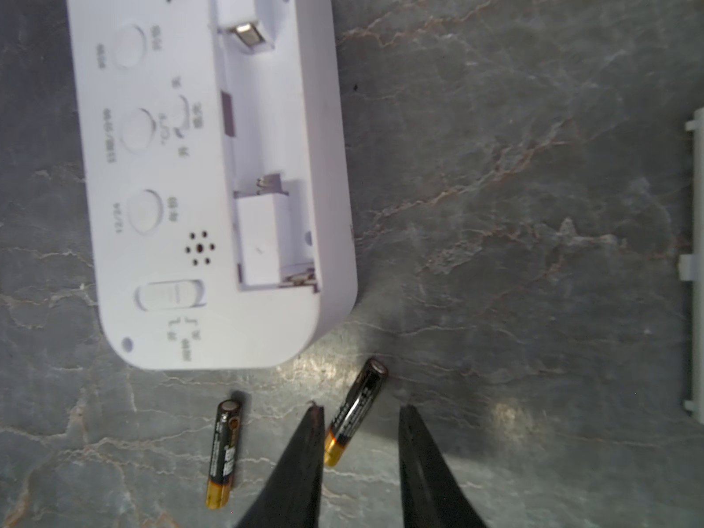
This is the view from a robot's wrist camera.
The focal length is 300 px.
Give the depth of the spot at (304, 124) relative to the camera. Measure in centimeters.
8.2

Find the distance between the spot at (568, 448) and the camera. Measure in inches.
4.2

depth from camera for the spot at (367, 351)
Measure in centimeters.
12.5

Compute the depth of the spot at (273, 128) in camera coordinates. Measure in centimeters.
8.7

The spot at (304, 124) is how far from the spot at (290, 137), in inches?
0.2

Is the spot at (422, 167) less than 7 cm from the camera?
no

